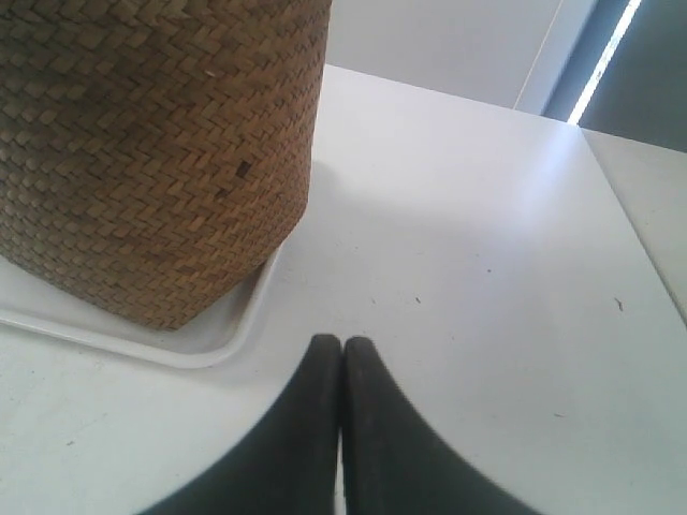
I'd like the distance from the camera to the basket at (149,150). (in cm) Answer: about 22.3 centimetres
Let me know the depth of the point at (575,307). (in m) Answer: about 0.402 metres
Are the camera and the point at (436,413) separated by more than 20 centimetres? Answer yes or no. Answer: yes
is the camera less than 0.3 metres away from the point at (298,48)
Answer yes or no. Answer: yes
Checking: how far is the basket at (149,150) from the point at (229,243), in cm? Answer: about 7.6 centimetres
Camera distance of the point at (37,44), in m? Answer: about 0.188 metres
